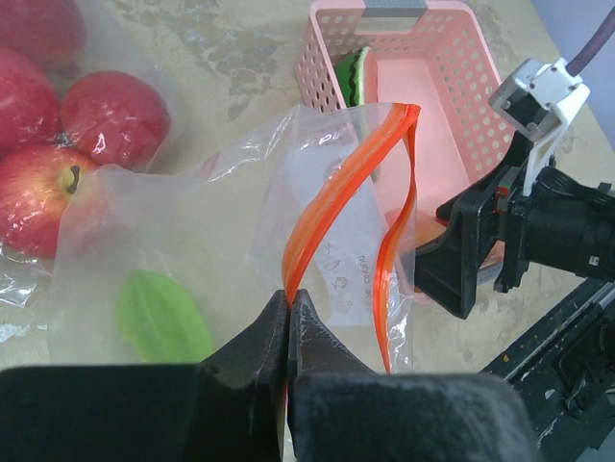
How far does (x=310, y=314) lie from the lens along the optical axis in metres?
0.121

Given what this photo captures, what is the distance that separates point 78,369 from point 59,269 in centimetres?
31.8

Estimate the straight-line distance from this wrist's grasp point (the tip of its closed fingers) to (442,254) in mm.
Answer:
166

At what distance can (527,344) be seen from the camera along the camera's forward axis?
17.75 inches

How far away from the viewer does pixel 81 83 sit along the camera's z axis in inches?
10.68

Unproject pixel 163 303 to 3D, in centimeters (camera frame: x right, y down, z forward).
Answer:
(-10.9, 5.1, 27.3)

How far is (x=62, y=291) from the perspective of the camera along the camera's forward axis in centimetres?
29.4

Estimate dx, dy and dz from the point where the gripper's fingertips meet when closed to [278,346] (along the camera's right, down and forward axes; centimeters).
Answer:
(0.0, 0.3, -5.4)

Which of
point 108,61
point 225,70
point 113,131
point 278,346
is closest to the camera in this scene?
point 278,346

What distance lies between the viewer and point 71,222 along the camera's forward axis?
0.817 feet

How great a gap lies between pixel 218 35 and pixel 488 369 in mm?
474

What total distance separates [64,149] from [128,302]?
0.114 m

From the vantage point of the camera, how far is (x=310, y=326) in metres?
0.108

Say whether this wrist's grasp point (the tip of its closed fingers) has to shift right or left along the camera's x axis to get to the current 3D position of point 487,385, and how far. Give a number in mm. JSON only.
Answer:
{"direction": "right", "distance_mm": 25}

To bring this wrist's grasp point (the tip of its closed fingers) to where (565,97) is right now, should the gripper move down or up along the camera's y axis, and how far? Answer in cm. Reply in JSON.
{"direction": "up", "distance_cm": 10.4}

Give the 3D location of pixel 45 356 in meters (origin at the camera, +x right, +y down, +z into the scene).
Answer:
(-0.203, 0.093, 0.281)

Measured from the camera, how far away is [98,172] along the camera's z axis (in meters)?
0.266

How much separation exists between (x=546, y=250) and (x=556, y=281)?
0.990 feet

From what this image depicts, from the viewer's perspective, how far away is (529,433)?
0.032m

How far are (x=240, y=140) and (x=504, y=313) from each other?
14.46 inches

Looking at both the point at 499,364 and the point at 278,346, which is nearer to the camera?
the point at 278,346

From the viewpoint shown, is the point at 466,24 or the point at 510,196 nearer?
the point at 510,196

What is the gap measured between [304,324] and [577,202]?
0.219m

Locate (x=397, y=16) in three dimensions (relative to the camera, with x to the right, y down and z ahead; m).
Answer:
(0.090, -0.231, 0.393)

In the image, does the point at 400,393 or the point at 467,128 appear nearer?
the point at 400,393

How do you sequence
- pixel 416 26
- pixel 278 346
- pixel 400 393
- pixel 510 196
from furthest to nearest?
pixel 416 26
pixel 510 196
pixel 278 346
pixel 400 393

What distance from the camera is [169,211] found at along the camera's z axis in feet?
1.105
